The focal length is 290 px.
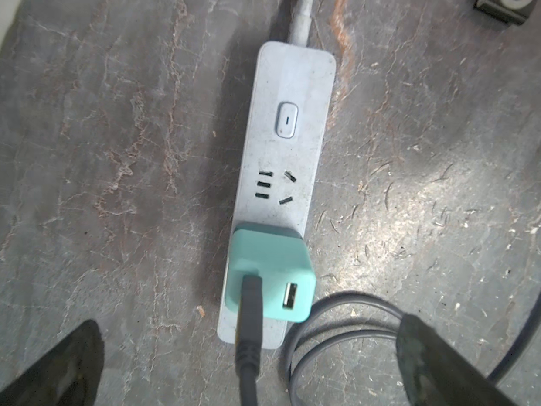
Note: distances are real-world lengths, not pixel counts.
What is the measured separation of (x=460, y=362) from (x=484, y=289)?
186 millimetres

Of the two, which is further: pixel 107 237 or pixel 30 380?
pixel 107 237

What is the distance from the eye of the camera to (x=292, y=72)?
156 mm

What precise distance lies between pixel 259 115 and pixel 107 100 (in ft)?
0.33

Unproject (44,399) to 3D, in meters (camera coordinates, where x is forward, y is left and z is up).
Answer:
(0.071, 0.055, -0.044)

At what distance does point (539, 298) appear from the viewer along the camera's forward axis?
0.24 m

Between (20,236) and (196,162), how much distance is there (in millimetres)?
135

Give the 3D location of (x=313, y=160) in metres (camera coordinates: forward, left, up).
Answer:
(0.170, -0.024, 0.024)

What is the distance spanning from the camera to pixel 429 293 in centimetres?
23.0

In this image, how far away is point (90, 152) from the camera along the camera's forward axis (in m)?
0.18

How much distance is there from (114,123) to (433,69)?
0.21 metres

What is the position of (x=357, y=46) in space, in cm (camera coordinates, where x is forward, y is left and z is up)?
(18.2, -5.4, 9.3)

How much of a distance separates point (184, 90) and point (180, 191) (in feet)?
0.21

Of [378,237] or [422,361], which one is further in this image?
[378,237]

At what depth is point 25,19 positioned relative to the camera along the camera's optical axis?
16.0 cm

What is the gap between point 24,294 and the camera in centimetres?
20.6

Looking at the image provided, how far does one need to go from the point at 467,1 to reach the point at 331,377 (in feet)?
0.85

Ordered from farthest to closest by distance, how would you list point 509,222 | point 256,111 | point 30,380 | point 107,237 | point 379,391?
point 379,391
point 509,222
point 107,237
point 256,111
point 30,380

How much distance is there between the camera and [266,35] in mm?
175

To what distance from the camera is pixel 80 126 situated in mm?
179

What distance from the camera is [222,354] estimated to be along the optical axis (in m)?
0.23

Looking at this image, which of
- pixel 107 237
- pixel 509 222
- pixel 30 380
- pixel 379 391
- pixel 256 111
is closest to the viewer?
pixel 30 380

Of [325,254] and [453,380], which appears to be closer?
[453,380]
